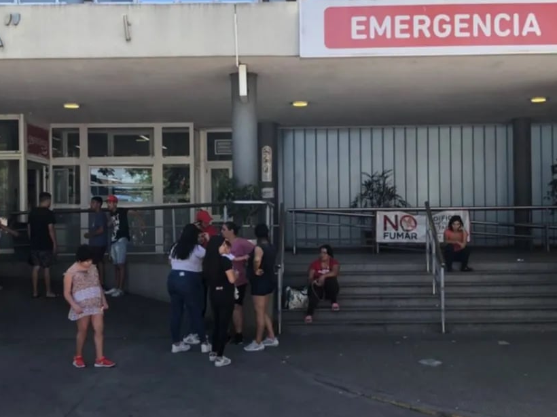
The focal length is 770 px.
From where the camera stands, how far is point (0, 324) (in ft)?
35.5

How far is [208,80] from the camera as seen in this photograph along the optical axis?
40.8 feet

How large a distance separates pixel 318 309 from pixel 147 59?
4.38 metres

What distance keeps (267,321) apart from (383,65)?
13.7 ft

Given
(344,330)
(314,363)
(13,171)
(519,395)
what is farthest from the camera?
(13,171)

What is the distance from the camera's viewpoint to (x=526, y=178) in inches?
680

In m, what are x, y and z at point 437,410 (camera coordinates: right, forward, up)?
(1.49, 7.28, -1.90)

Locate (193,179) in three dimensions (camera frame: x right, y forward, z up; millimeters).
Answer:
(-1966, 17872, 681)

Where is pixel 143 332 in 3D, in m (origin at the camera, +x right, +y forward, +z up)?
(-1.87, 10.69, -1.72)

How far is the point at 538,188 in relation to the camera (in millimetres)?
18102

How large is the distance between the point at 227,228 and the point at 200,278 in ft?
2.46

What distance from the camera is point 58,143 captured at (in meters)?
17.5

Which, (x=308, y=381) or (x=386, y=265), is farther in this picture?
(x=386, y=265)

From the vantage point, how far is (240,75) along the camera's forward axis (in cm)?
1127

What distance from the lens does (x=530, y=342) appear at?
10.2 meters

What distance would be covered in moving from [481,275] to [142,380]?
5898 millimetres

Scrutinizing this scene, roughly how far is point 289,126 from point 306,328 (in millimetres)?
7951

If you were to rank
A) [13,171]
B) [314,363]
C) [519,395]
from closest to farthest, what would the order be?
[519,395] < [314,363] < [13,171]

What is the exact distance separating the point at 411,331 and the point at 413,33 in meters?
4.19

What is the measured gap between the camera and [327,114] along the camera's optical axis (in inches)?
638

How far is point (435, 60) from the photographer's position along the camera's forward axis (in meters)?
11.1

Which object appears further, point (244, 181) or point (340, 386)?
point (244, 181)

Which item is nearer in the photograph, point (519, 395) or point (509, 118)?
point (519, 395)
